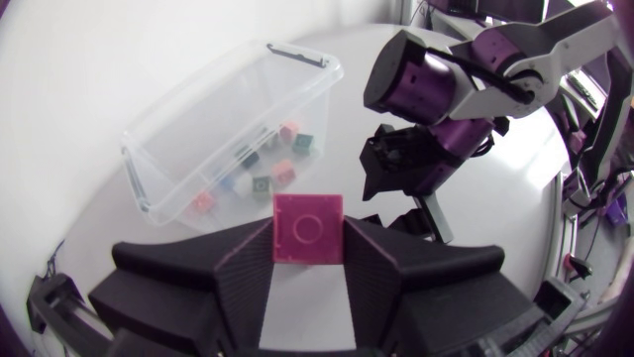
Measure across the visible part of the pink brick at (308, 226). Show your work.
Actual size ≈ 3.2 cm
Endpoints: (308, 194), (308, 263)
Size in the image = 263 − 194 = 69 px
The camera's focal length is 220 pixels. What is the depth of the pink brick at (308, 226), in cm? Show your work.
Distance from the camera = focal length × actual size / size in the image = 220 × 3.2 / 69 = 10.2 cm
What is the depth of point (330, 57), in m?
0.269
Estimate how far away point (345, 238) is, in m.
0.098
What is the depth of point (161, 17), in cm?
35.9
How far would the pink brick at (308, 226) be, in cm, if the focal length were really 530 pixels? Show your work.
Distance from the camera = focal length × actual size / size in the image = 530 × 3.2 / 69 = 24.6 cm
